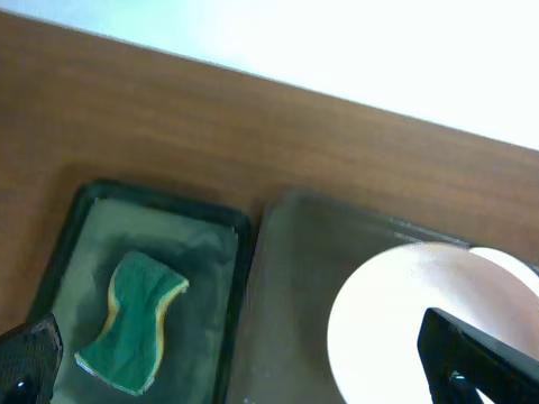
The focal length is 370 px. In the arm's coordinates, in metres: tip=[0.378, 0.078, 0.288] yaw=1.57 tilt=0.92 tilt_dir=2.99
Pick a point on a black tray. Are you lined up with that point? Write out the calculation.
Black tray: pixel (194, 319)
Going straight down, the gripper lands at: (182, 364)
Gap right in the image ≈ 0.010 m
Gap up in the image ≈ 0.043 m
Image right, in the arm's axes = (cos(yaw), sin(yaw)) = (cos(1.57), sin(1.57)) = (0.001, 1.000)
Image up, in the arm's axes = (-sin(yaw), cos(yaw)) = (-1.000, 0.001)
Move = gap right × image right + gap up × image up = 0.010 × (0.001, 1.000) + 0.043 × (-1.000, 0.001) = (-0.043, 0.010) m
Goal = tip + move = (0.378, 0.078) + (-0.043, 0.010) = (0.335, 0.088) m
Length of the move = √((-0.043)² + 0.010²) = 0.044 m
Lined up (within 0.02 m)? 0.044 ≥ 0.02, so no
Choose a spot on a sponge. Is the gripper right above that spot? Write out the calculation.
Sponge: pixel (120, 358)
Going straight down, the gripper lands at: (182, 364)
Gap right in the image ≈ -0.057 m
Gap up in the image ≈ 0.003 m
Image right, in the arm's axes = (cos(yaw), sin(yaw)) = (cos(1.57), sin(1.57)) = (0.001, 1.000)
Image up, in the arm's axes = (-sin(yaw), cos(yaw)) = (-1.000, 0.001)
Move = gap right × image right + gap up × image up = -0.057 × (0.001, 1.000) + 0.003 × (-1.000, 0.001) = (-0.003, -0.057) m
Goal = tip + move = (0.378, 0.078) + (-0.003, -0.057) = (0.375, 0.021) m
Length of the move = √((-0.003)² + (-0.057)²) = 0.057 m
Lined up (within 0.02 m)? 0.057 ≥ 0.02, so no
